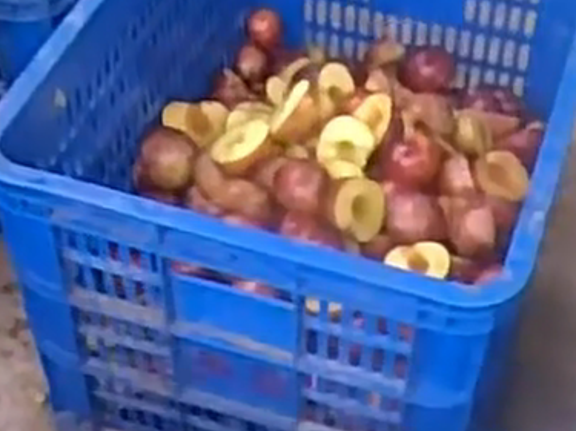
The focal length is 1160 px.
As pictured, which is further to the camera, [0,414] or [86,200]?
[0,414]

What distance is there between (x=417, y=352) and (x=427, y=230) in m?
0.201

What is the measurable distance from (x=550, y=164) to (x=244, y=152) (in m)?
0.281

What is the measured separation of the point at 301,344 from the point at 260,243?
0.096m

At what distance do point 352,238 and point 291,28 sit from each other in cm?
42.0

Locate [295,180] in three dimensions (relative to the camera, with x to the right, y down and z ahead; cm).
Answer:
(0.7, -2.8, 94.5)

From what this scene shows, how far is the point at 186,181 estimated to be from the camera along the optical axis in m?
0.993

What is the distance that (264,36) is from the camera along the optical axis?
123.5 centimetres

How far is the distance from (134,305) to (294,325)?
117 mm

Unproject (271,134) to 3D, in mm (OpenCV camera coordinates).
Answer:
(-13, -66, 961)

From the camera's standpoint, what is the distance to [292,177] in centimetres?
94.7

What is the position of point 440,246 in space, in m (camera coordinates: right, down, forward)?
(0.119, 0.024, 0.902)

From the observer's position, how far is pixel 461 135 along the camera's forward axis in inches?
41.35

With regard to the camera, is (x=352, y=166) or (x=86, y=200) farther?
(x=352, y=166)

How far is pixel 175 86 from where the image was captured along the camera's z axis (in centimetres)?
108.6

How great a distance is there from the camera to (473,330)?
70.9 centimetres

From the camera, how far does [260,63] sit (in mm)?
1217

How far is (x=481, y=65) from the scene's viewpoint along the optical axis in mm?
1208

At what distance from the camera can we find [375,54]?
120.5 cm

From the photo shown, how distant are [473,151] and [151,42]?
0.302 metres
